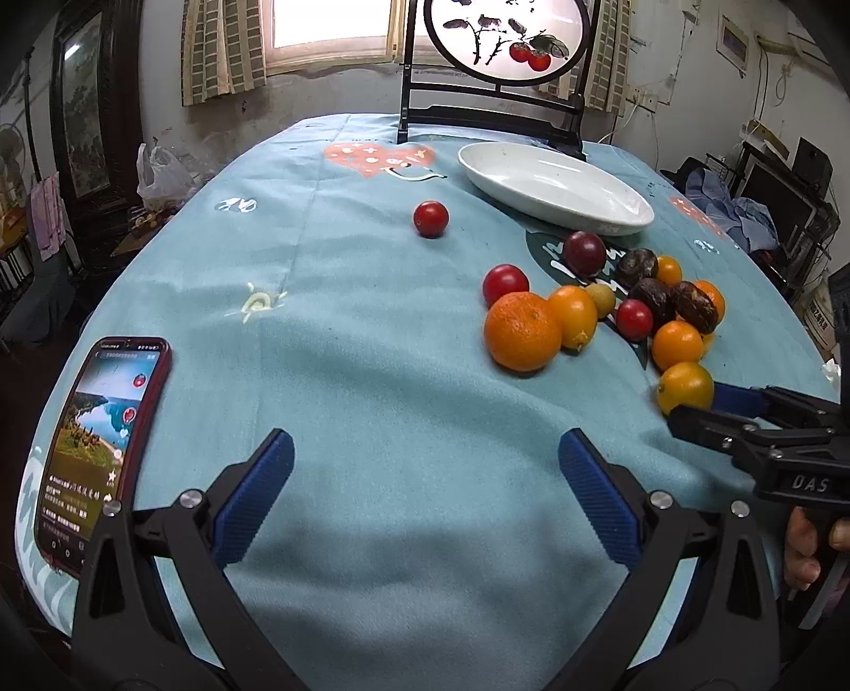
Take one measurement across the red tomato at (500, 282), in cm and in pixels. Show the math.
Physical size ≈ 3.0 cm
Edge pixels: (482, 291), (524, 273)
Apparent size = √((524 − 482)² + (291 − 273)²) = 46 px
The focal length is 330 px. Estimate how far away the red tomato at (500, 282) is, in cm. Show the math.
Depth = focal length × physical size ÷ apparent size = 330 × 3.0 ÷ 46 = 21.5 cm
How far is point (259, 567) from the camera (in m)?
0.097
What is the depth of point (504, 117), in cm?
51.5
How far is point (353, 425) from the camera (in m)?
0.149
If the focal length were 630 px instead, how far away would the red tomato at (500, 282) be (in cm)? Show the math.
Depth = focal length × physical size ÷ apparent size = 630 × 3.0 ÷ 46 = 41.1 cm
